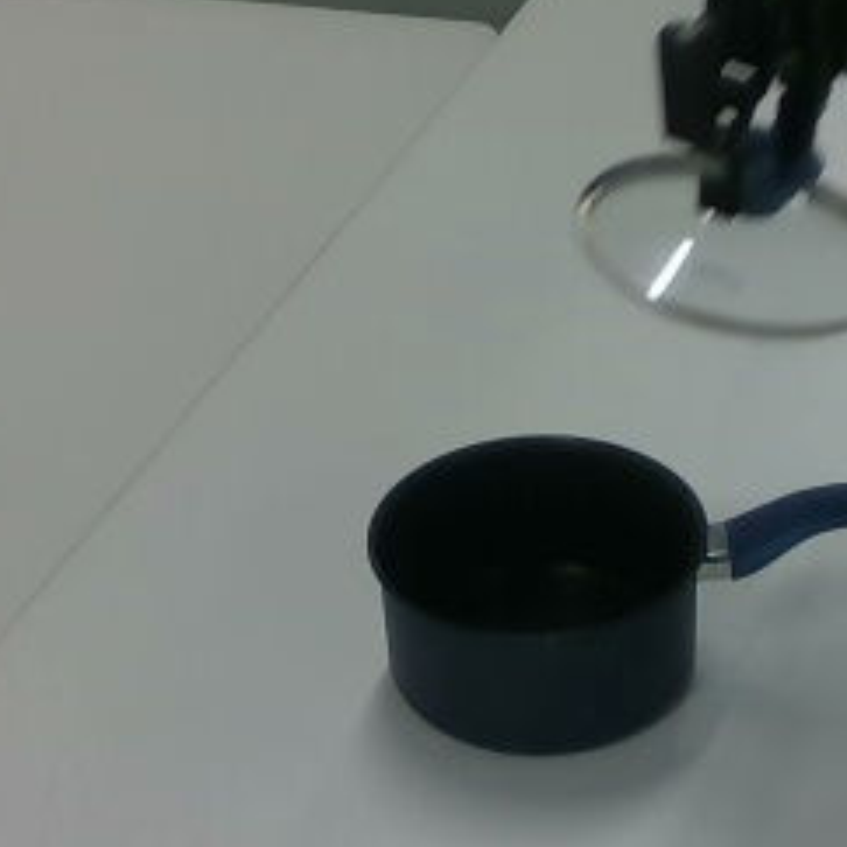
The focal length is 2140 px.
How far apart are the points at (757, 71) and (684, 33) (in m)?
0.046
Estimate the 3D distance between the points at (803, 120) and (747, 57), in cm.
7.8
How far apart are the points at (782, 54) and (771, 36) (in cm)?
2.4
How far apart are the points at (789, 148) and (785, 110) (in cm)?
2.0
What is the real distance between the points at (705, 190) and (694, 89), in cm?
6.9
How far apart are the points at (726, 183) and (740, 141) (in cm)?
2.5
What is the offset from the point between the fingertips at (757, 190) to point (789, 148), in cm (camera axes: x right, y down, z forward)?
1.7, -2.3, 1.1
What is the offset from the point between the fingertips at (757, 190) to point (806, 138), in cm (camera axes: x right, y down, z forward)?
2.4, -2.6, 0.0
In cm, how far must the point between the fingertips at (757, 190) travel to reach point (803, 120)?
4.0
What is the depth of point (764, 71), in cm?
98.1
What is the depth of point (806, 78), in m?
1.040
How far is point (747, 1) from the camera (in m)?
0.959
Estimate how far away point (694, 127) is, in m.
0.986
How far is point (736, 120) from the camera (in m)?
0.991
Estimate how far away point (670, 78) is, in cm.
97.1
